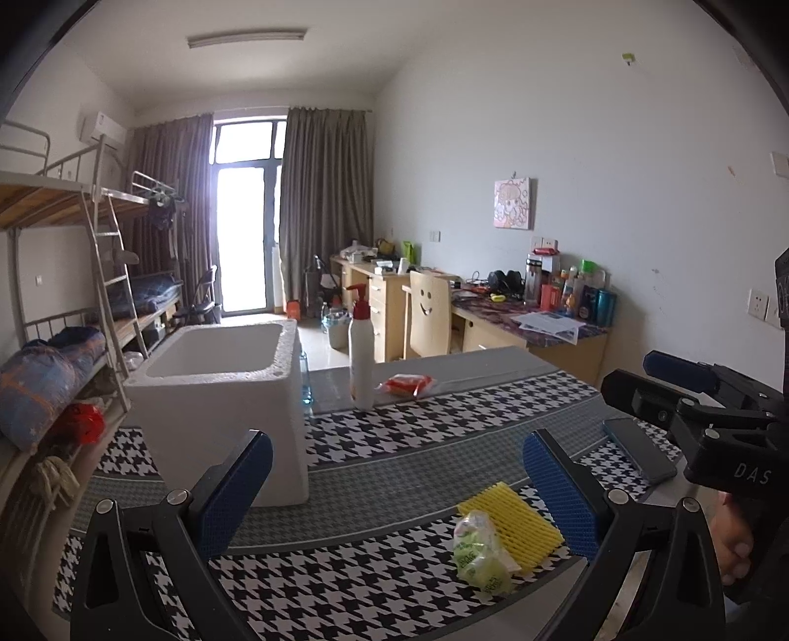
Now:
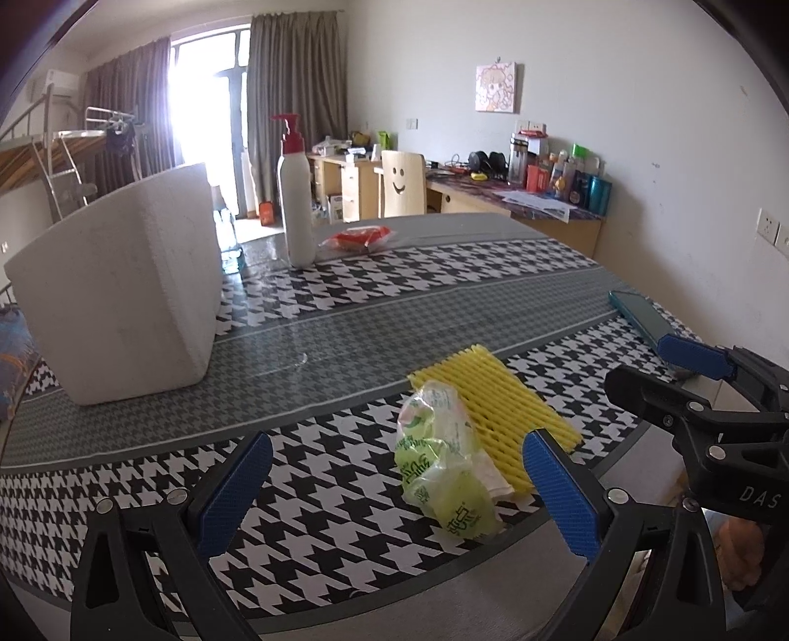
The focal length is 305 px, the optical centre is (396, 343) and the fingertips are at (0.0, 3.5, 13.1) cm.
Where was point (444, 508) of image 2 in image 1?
[482, 578]
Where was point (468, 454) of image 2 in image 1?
[496, 550]
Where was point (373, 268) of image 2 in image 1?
[421, 415]
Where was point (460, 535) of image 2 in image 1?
[491, 593]
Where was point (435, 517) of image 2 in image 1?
[476, 585]
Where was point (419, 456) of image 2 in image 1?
[469, 553]
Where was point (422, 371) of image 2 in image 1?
[465, 502]
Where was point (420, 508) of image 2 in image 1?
[468, 581]
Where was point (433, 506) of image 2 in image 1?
[477, 578]
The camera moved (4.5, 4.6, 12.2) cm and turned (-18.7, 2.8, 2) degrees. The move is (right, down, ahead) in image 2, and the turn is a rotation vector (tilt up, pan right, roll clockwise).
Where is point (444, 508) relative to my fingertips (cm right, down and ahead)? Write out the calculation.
In image 1: (482, 578)
Lens distortion: too large to triangulate
Depth ~ 12.2 cm
Right of the camera ~ 2.1 cm
Down from the camera ~ 7.4 cm
From the fingertips = (right, down, depth) - fingertips = (2.1, 7.4, 12.2) - (0.0, 3.5, 13.1) = (2.1, 3.9, -0.9) cm
Between the fingers? no
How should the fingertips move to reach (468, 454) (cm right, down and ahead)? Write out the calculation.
In image 1: (496, 550)
Lens distortion: too large to triangulate
Depth ~ 13.3 cm
Right of the camera ~ 3.3 cm
Down from the camera ~ 5.2 cm
From the fingertips = (right, down, depth) - fingertips = (3.3, 5.2, 13.3) - (0.0, 3.5, 13.1) = (3.3, 1.7, 0.2) cm
Between the fingers? maybe
